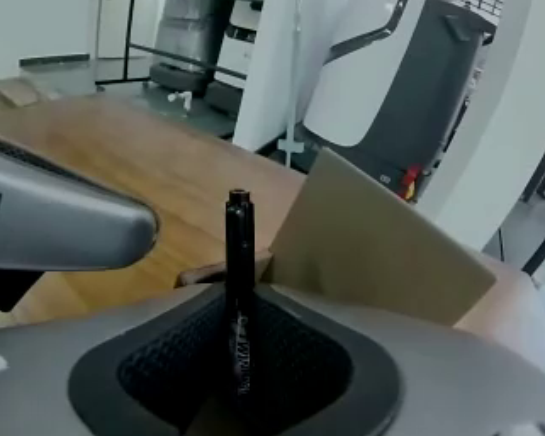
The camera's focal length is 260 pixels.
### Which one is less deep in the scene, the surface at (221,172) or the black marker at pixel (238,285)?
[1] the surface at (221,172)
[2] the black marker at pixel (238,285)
2

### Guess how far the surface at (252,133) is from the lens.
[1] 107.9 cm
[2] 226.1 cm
1

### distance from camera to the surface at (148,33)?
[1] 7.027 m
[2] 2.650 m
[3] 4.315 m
2

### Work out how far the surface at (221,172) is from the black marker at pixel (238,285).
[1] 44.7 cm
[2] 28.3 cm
2

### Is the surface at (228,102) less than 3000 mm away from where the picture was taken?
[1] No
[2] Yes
2

